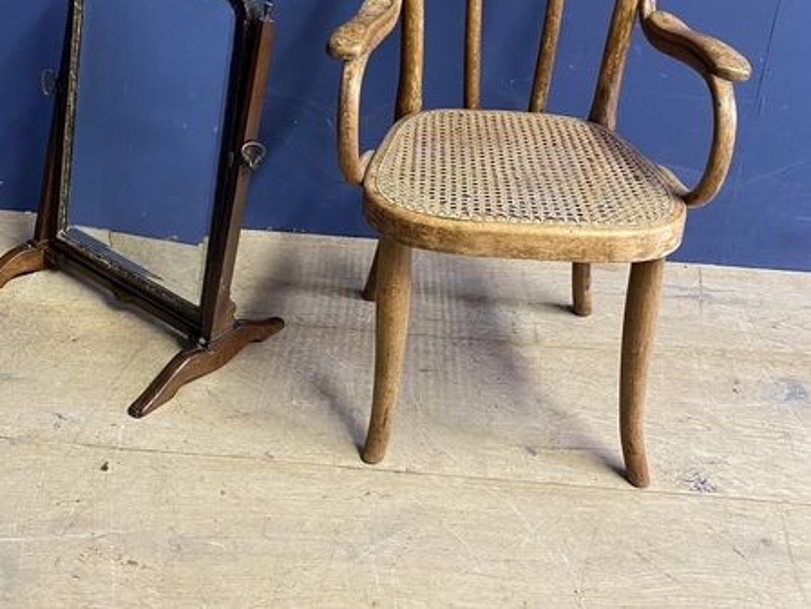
Width of the mirror stand foot @ x=201, y=361 please. Reply in plain English. -> Something like 0.03 m.
distance from the elm wood chair @ x=524, y=149 to the mirror stand foot @ x=201, y=361? Reply in plain English. -> Around 0.38 m.
